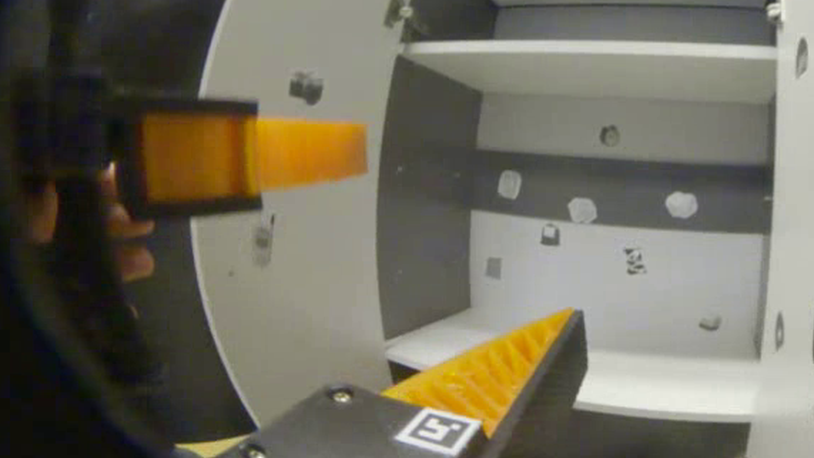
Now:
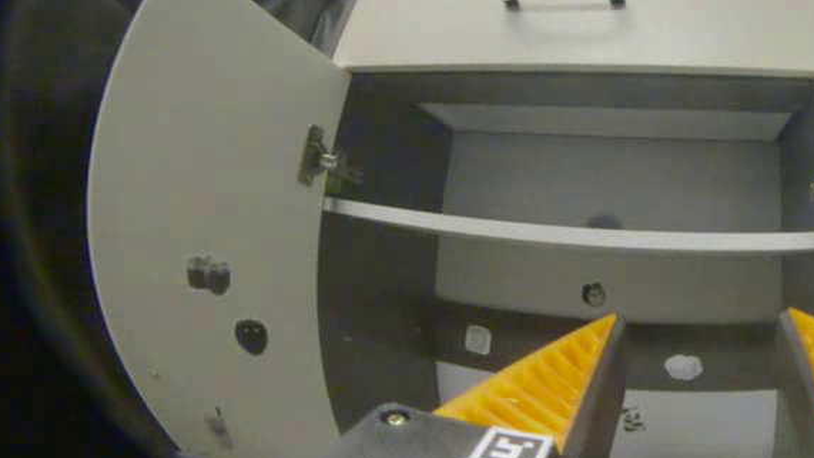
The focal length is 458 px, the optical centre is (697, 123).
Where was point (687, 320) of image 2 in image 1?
[687, 160]
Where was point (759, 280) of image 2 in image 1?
[749, 121]
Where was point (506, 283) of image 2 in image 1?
[537, 129]
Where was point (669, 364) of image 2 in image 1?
[668, 202]
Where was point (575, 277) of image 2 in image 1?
[595, 120]
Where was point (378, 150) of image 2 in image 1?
[440, 9]
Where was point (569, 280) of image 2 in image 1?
[590, 123]
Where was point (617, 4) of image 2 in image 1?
out of view
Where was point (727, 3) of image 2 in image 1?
out of view
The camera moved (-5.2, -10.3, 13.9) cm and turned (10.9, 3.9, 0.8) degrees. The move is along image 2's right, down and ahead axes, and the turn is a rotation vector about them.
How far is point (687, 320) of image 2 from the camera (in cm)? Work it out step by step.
In image 1: (687, 160)
Lens distortion: too large to triangulate
Depth ≈ 58.1 cm
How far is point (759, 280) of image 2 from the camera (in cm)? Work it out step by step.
In image 1: (749, 121)
Lens distortion: too large to triangulate
Depth ≈ 60.7 cm
